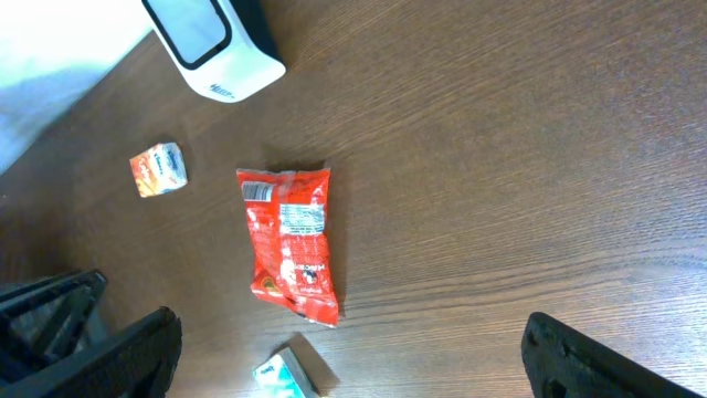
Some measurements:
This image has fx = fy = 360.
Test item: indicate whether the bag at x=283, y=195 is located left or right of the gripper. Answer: Left.
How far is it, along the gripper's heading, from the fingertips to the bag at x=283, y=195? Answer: 25.3 centimeters.
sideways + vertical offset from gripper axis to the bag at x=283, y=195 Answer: 6.8 centimeters left, then 7.4 centimeters down.
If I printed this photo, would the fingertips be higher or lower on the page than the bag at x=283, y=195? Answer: Lower.
